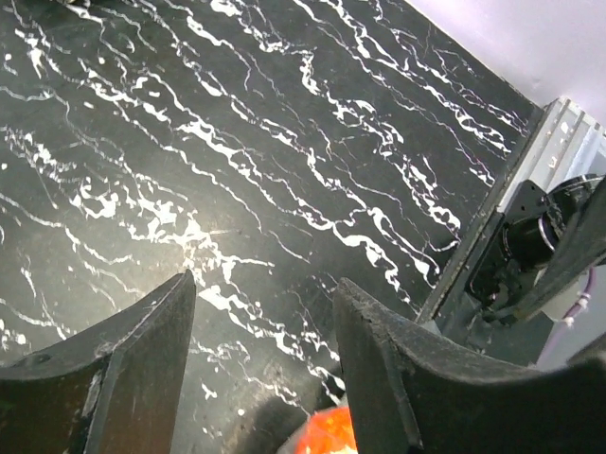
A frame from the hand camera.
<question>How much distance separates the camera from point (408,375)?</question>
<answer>About 70 mm.</answer>
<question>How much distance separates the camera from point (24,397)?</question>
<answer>About 45 mm.</answer>
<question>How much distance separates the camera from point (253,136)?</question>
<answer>About 458 mm.</answer>
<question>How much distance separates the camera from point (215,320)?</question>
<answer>About 377 mm.</answer>
